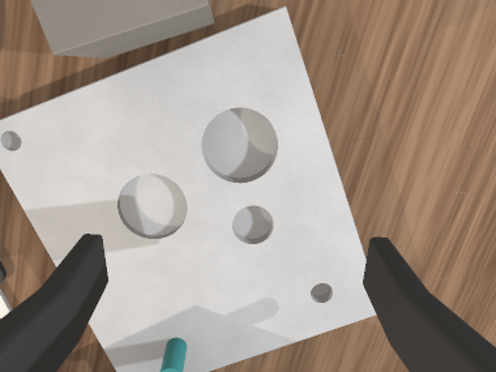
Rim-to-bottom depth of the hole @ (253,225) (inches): 0.3 inches
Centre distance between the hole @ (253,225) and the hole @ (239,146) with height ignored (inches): 1.6 inches
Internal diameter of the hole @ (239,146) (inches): 1.4 inches
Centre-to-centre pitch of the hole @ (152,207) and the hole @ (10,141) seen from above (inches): 2.8 inches
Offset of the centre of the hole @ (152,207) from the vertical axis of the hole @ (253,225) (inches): 2.0 inches
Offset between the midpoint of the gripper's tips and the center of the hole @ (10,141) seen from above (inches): 4.3 inches
